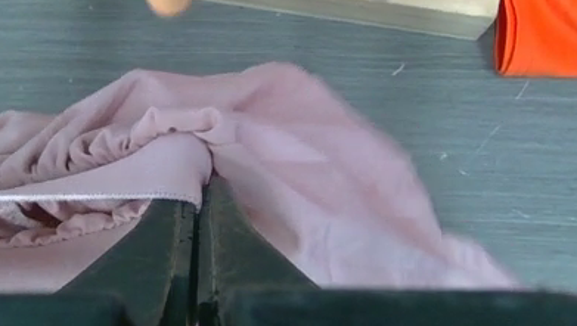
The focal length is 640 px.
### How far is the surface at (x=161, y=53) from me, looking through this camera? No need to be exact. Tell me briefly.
The depth at the surface at (x=161, y=53) is 50 cm.

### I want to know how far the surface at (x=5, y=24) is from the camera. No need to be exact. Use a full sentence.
The surface at (x=5, y=24) has a depth from the camera of 51 cm.

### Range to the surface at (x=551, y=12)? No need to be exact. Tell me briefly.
The surface at (x=551, y=12) sits 46 cm from the camera.

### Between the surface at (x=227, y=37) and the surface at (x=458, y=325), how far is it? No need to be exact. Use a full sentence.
The segment joining the surface at (x=458, y=325) and the surface at (x=227, y=37) has a length of 48 cm.

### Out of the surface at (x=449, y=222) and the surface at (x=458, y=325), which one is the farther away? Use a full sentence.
Between the surface at (x=449, y=222) and the surface at (x=458, y=325), the one lying at greater depth is the surface at (x=449, y=222).

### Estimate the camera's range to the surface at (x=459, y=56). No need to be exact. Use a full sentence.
The distance from the camera to the surface at (x=459, y=56) is 50 cm.

